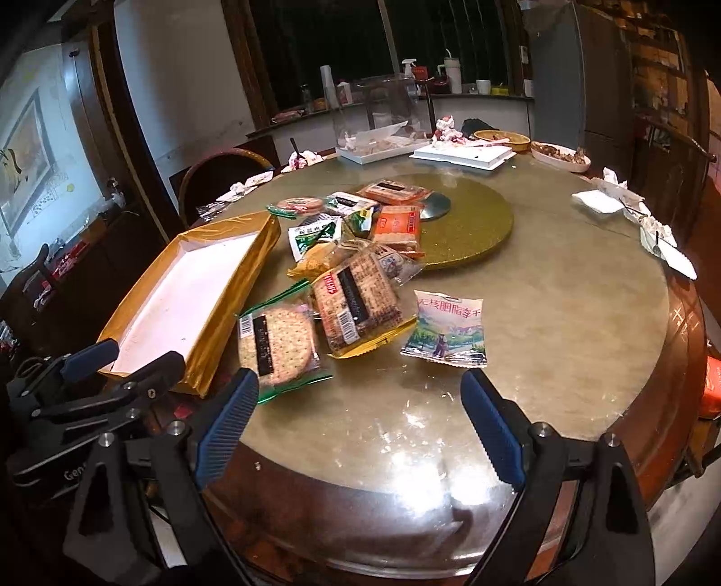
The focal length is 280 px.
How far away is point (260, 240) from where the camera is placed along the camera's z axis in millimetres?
362

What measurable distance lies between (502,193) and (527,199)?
5.4 centimetres

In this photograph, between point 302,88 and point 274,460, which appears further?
point 302,88

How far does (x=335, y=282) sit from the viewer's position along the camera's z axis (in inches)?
10.13

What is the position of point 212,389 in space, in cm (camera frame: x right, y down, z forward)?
(-16.2, 10.3, 26.8)

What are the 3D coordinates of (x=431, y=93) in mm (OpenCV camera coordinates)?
(456, -1247, 1314)

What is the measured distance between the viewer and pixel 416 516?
15.6cm

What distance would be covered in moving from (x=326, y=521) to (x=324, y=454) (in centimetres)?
6.1

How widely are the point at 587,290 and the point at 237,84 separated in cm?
186.4

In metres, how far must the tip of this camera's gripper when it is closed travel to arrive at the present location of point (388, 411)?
0.122

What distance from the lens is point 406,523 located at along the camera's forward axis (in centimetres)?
15.3

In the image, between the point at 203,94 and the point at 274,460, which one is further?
the point at 203,94

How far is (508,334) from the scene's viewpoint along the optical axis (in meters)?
0.257

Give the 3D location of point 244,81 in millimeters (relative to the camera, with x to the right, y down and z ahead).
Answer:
(-669, -1280, 1172)

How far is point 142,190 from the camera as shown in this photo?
1.225 meters

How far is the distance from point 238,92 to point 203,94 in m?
0.238

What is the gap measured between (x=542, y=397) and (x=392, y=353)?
157 millimetres

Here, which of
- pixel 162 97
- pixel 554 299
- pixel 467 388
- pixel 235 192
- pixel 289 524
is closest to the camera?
pixel 467 388

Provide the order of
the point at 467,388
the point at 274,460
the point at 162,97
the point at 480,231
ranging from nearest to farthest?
the point at 467,388 → the point at 274,460 → the point at 480,231 → the point at 162,97

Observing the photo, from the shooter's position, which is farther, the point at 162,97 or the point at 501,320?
the point at 162,97

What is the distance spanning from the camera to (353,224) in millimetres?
360

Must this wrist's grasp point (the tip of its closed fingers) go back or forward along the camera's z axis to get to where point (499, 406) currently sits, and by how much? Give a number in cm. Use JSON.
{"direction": "back", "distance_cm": 4.7}

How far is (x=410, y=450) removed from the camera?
0.653 ft

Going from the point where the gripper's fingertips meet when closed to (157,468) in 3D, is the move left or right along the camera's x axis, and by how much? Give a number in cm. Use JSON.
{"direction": "left", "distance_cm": 5.6}

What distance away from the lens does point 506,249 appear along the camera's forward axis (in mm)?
351

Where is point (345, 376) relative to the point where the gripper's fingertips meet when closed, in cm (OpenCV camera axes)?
(-1.2, 4.1, 13.4)

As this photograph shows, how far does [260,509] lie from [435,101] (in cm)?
188.9
